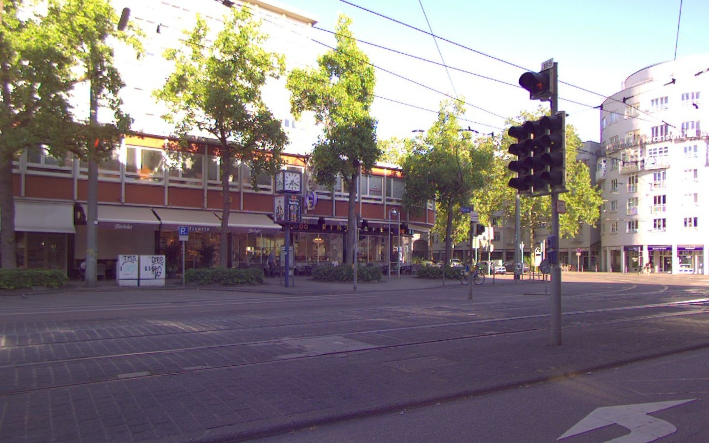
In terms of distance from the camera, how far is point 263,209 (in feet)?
100

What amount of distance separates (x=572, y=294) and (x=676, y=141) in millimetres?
53757

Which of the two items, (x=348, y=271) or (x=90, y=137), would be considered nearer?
(x=90, y=137)

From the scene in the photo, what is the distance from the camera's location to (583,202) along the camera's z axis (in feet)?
210

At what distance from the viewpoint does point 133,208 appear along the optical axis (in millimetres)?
25748

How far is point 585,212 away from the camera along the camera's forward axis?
62.4 metres

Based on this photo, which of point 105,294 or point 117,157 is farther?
point 117,157

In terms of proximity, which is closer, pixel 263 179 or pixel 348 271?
pixel 348 271

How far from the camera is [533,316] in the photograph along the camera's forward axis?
422 inches

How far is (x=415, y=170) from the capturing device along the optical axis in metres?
32.9

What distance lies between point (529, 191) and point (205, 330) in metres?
5.88

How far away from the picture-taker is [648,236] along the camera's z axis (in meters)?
61.0

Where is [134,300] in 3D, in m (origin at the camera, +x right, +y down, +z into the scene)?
(-7.71, 2.67, 16.55)

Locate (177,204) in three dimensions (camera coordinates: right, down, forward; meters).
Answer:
(-10.15, -0.95, 27.48)

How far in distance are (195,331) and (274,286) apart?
13.3 m

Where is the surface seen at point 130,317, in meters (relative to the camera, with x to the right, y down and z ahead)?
(-4.74, 1.96, 9.97)

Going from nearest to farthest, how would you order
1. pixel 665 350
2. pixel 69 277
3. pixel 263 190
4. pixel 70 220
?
pixel 665 350 < pixel 69 277 < pixel 70 220 < pixel 263 190

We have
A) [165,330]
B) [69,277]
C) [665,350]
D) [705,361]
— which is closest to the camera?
[705,361]

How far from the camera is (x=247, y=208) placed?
29.9 m

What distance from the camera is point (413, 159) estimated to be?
33.3 meters

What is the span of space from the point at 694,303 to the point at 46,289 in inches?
886

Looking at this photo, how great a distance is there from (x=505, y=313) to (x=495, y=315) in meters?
0.31

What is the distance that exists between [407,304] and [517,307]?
2.90 meters
